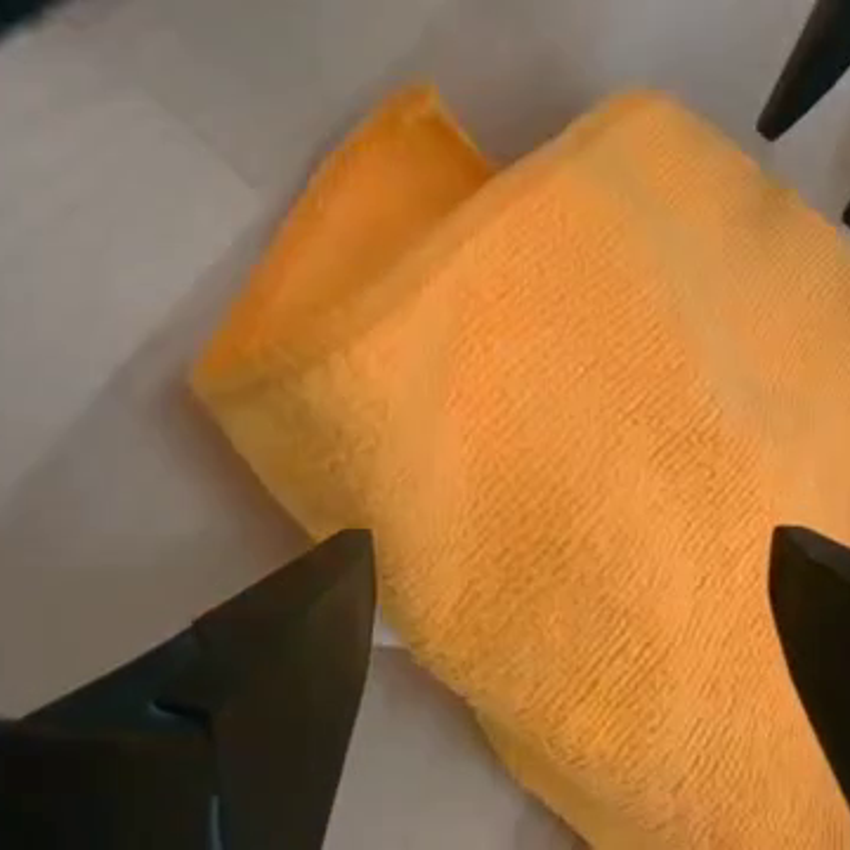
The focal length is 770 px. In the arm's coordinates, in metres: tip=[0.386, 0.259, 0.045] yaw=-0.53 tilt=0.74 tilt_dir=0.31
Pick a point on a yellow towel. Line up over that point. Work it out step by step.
Yellow towel: at (567, 367)
Where the gripper would land: (502, 559)
Offset right in the picture ≈ 0.014 m
Offset up in the picture ≈ 0.034 m
Picture right, in the arm's axes = (cos(yaw), sin(yaw)) = (cos(-0.53), sin(-0.53)) = (0.863, -0.506)
Picture up, in the arm's axes = (-sin(yaw), cos(yaw)) = (0.506, 0.863)
Move = offset right · picture right + offset up · picture up = 0.014 · (0.863, -0.506) + 0.034 · (0.506, 0.863) = (0.029, 0.022) m
Goal = tip + move = (0.386, 0.259) + (0.029, 0.022) = (0.415, 0.281) m
Length of the move = √(0.029² + 0.022²) = 0.036 m
Lined up before the move (within 0.02 m)? 0.036 ≥ 0.02, so no
